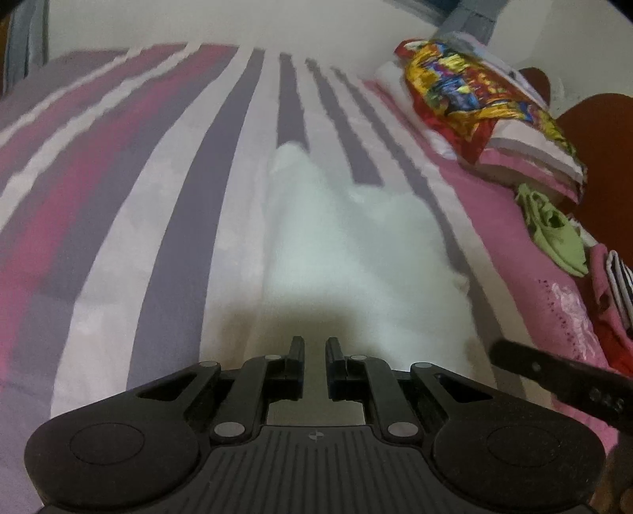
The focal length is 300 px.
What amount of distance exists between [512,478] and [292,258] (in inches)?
7.50

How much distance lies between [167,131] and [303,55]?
92.6cm

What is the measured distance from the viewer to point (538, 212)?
563 millimetres

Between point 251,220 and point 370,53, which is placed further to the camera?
point 370,53

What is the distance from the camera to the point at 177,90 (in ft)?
1.533

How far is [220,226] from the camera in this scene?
0.265m

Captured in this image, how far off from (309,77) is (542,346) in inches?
34.74

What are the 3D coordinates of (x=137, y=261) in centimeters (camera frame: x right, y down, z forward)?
(-14.7, -1.1, 21.1)

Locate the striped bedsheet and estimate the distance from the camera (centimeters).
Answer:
(166,222), 25.1 centimeters

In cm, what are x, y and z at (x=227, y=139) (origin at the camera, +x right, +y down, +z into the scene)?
(-12.7, -19.2, 37.5)

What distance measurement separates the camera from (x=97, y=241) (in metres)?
0.210

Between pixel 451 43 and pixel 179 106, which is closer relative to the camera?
pixel 179 106

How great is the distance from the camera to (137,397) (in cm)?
6.5

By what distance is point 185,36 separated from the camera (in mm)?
795

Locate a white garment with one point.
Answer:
(356, 253)

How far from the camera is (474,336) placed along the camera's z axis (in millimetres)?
272

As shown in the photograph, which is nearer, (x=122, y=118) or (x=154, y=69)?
(x=122, y=118)

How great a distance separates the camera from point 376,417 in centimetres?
6.6

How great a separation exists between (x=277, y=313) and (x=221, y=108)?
16.98 inches
